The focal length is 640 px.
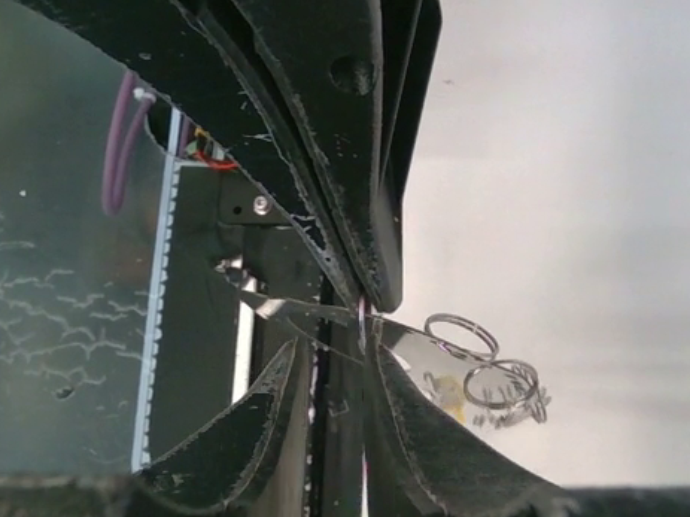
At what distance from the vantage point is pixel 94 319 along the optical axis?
47.5 centimetres

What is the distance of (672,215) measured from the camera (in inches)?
17.56

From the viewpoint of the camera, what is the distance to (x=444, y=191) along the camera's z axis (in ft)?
1.54

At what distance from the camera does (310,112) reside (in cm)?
11.6

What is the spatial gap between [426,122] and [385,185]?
345 millimetres

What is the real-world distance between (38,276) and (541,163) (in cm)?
38.7

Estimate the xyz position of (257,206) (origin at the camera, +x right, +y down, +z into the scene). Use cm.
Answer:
(-6.4, -3.8, 47.2)

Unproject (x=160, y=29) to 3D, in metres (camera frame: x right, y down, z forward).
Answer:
(-0.028, -0.035, 0.098)

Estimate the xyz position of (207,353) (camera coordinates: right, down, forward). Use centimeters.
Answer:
(-9.8, 6.8, 45.8)

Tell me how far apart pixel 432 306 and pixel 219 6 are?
14.45 inches

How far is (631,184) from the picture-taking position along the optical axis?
456 millimetres

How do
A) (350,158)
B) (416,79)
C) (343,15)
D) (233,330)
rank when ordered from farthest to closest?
(233,330) > (416,79) > (350,158) > (343,15)

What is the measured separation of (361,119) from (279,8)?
0.03 metres

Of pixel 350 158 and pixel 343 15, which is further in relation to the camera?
pixel 350 158

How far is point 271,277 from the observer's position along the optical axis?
468 mm

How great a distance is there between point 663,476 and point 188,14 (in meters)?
0.42

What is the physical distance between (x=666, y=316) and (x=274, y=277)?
271 mm

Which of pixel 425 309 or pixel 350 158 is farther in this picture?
pixel 425 309

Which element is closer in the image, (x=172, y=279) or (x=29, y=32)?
(x=172, y=279)

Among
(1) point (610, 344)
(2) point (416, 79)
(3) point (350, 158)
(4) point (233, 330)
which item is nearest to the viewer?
(3) point (350, 158)

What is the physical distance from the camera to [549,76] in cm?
48.3

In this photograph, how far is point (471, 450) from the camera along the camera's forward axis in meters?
0.08

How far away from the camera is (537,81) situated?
0.48 meters
